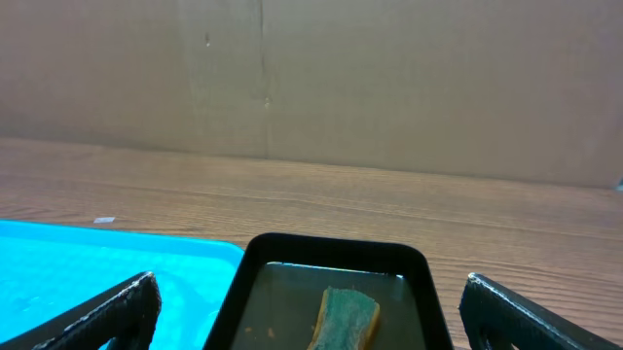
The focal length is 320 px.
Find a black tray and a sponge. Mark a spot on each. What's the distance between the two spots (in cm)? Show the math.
Black tray: at (293, 263), depth ≈ 36.8 cm
Sponge: at (347, 322), depth ≈ 25.6 cm
Gap in the image plane ≈ 5.1 cm
Depth gap = 36.8 - 25.6 = 11.2 cm
Distance = √(gap in the image plane² + depth gap²) = √(5.1² + 11.2²) = 12.3 cm
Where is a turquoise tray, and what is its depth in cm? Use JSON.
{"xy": [63, 262], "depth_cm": 36.2}
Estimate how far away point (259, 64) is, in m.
0.578
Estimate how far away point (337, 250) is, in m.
0.354
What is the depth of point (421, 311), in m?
0.304
